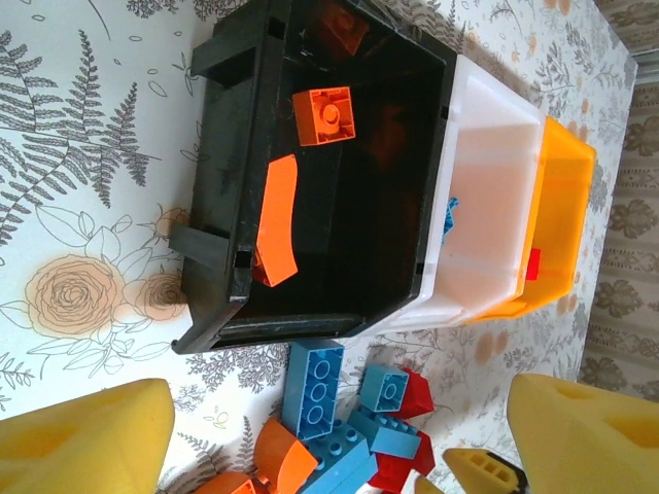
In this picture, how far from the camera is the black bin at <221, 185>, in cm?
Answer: Estimated at 18.4 centimetres.
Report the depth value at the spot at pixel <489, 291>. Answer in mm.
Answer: That's 318 millimetres.
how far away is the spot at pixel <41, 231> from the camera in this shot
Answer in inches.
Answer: Roughly 7.0 inches from the viewpoint.
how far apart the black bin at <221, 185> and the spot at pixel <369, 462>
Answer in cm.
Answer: Close to 23.8 centimetres.
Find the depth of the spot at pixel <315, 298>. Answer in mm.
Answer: I'd estimate 273 millimetres.
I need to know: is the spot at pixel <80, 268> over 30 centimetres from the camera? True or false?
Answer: false
